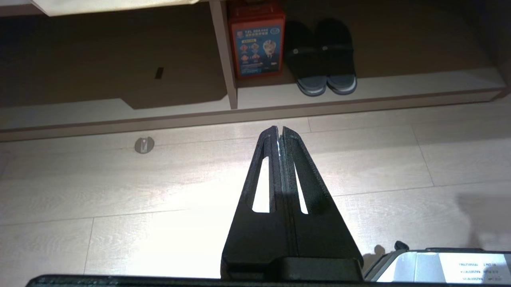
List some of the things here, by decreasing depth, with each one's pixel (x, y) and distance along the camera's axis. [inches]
- wooden shelf cabinet: [171, 66]; 31.4 in
- black slipper: [333, 38]; 30.8 in
- round metal door stopper: [143, 145]; 30.6 in
- black slipper: [302, 56]; 29.8 in
- red box: [256, 28]; 25.0 in

